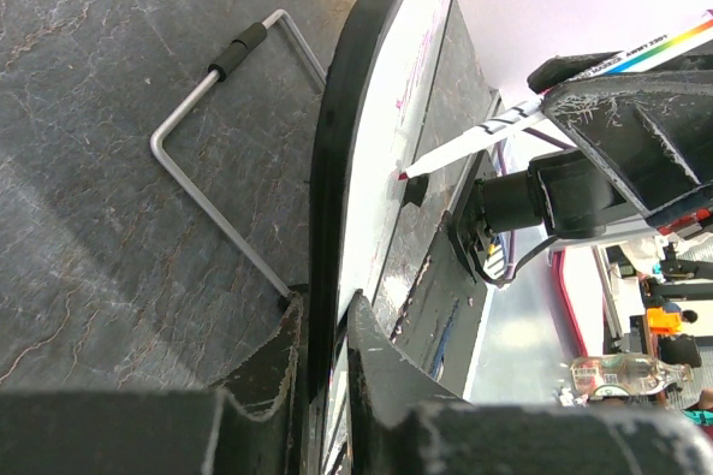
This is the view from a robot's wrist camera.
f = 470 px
To grasp the marker @ x=666, y=47, the jaws have to slide right.
Only counting the approach direction, the marker @ x=666, y=47 is forward of the fingertip plane by 86 mm.
